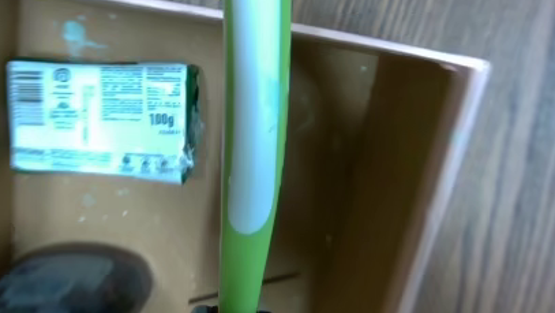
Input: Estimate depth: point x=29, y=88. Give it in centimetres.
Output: 19.8 cm
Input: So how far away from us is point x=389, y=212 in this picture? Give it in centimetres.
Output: 17.3 cm
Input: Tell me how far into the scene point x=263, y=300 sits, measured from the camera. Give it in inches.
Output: 10.2 in
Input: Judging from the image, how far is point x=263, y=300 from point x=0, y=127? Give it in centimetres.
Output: 17.2 cm
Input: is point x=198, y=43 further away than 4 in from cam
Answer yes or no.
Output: yes
